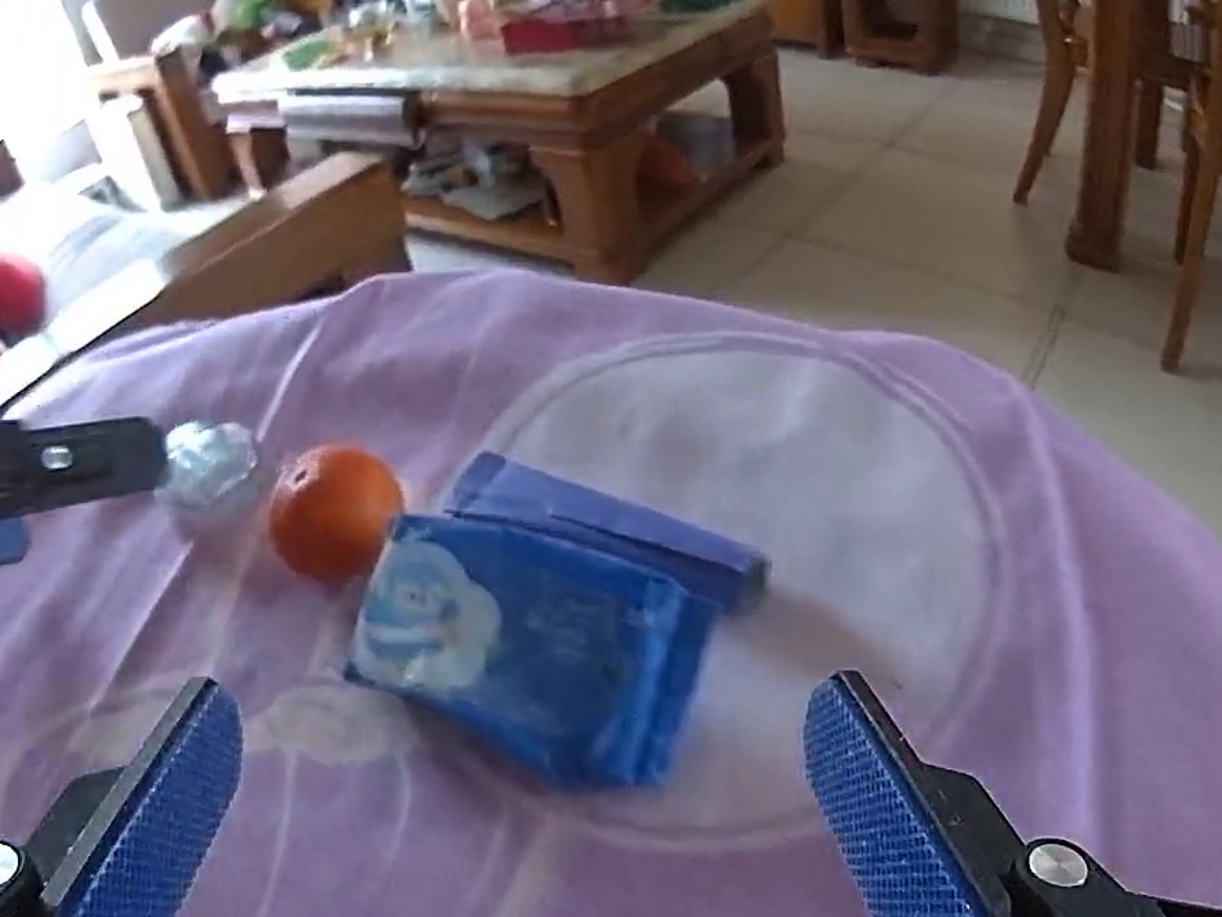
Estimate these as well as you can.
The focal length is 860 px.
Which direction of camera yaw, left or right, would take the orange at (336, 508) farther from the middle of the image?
Right
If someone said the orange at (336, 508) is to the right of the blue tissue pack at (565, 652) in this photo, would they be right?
No
